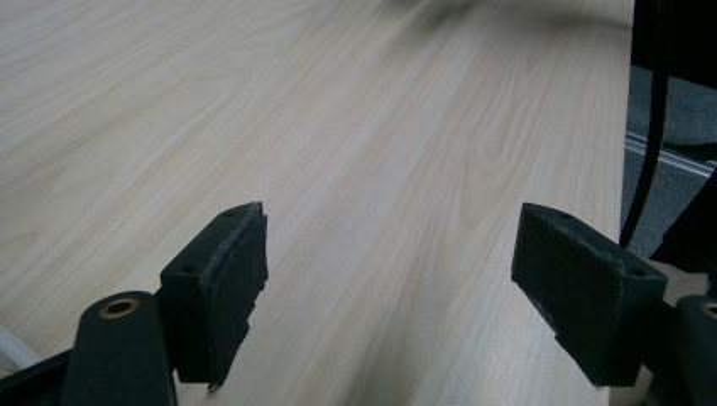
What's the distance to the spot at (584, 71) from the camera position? 26.1 cm
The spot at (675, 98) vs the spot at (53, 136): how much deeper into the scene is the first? 102.1 cm
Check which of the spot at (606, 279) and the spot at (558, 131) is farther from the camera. The spot at (558, 131)
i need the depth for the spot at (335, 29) 27.1 cm
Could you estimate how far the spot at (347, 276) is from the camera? 15.8 cm
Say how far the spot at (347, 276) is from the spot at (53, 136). 17.4 cm
